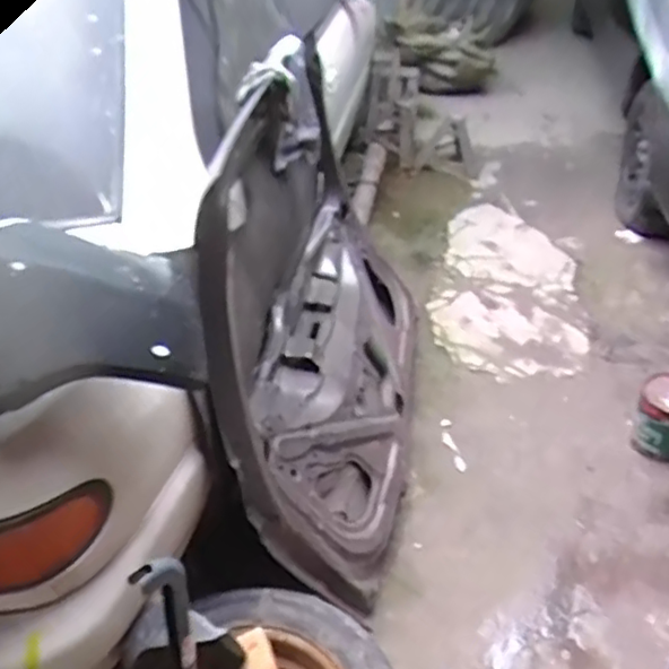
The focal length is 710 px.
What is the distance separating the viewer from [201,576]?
150.4 centimetres

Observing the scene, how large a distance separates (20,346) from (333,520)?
2.915 feet

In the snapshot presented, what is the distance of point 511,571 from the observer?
1697 millimetres

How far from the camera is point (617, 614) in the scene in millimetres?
1594

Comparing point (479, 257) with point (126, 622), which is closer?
point (126, 622)

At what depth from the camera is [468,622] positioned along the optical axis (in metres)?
1.625

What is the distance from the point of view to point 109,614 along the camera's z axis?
1.156 metres

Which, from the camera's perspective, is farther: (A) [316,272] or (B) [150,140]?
(A) [316,272]

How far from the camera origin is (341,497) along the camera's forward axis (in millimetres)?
1624

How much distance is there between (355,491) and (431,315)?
3.289 feet

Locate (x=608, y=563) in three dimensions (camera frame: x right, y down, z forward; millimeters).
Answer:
(664, 554, 1713)

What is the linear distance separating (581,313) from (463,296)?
41.9cm

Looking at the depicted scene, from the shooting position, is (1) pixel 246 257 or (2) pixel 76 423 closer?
(2) pixel 76 423

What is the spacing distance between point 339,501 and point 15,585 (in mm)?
746

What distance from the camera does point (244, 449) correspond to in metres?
1.371

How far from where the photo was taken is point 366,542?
1583mm

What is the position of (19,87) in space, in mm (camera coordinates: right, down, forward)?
(-584, -458, 1313)

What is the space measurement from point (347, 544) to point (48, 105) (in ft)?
3.529

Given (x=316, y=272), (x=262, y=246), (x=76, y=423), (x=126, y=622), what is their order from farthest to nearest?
(x=316, y=272) > (x=262, y=246) > (x=126, y=622) > (x=76, y=423)

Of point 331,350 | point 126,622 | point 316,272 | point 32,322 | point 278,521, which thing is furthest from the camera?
point 316,272

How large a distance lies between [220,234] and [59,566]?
0.588m

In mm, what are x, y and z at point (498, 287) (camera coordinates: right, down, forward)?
(627, -179, 2696)

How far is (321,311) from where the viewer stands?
196.9cm
